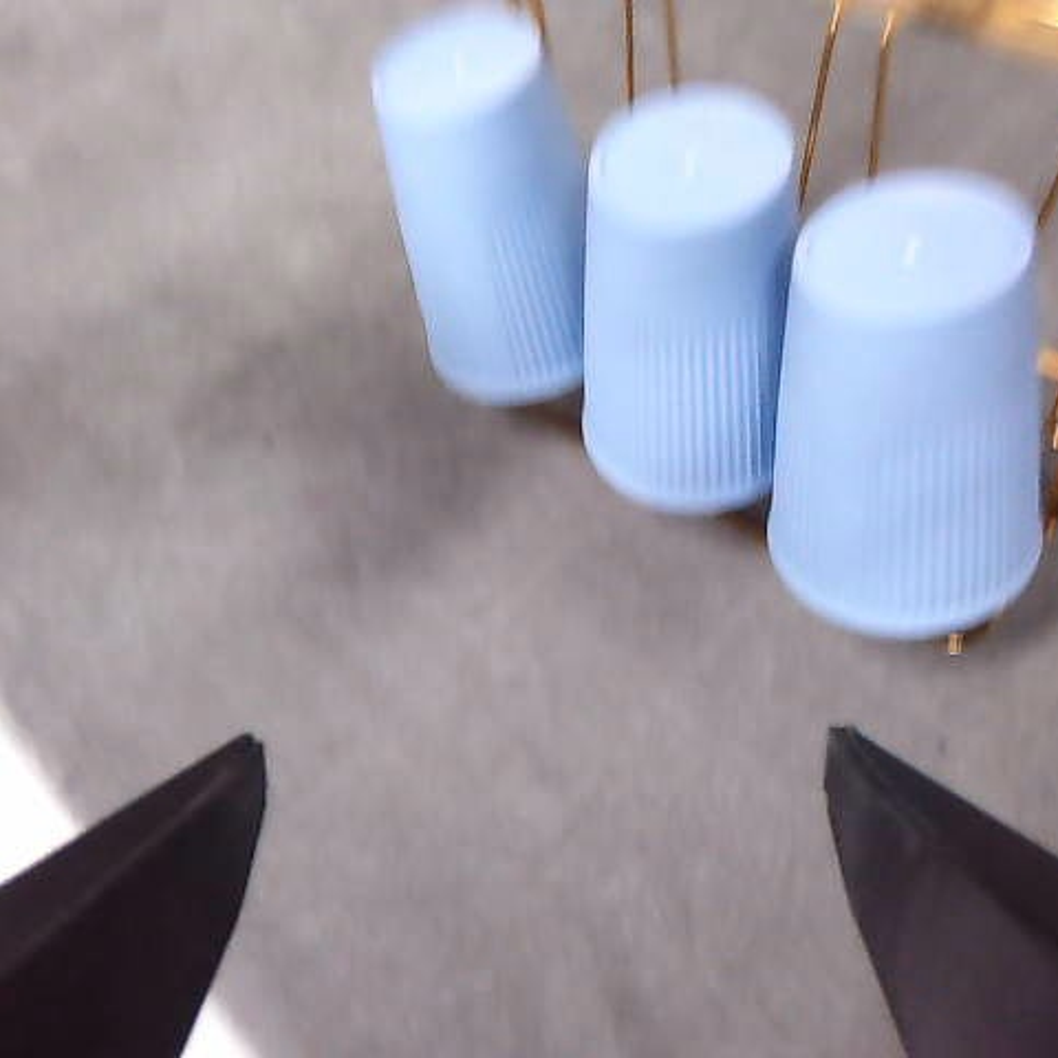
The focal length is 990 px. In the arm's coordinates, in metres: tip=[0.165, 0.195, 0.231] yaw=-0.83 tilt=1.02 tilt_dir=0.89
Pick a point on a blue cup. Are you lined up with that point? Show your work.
Blue cup: pixel (907, 501)
Spot straight below the gripper: (711, 1047)
Gap right in the image ≈ 0.071 m
Gap up in the image ≈ 0.113 m
Image right, in the arm's axes = (cos(yaw), sin(yaw)) = (cos(-0.83), sin(-0.83)) = (0.675, -0.738)
Image up, in the arm's axes = (-sin(yaw), cos(yaw)) = (0.738, 0.675)
Move = gap right × image right + gap up × image up = 0.071 × (0.675, -0.738) + 0.113 × (0.738, 0.675) = (0.131, 0.024) m
Target = tip + move = (0.165, 0.195) + (0.131, 0.024) = (0.296, 0.219) m
Distance to move = √(0.131² + 0.024²) = 0.133 m
Lined up (within 0.02 m)? 0.133 ≥ 0.02, so no
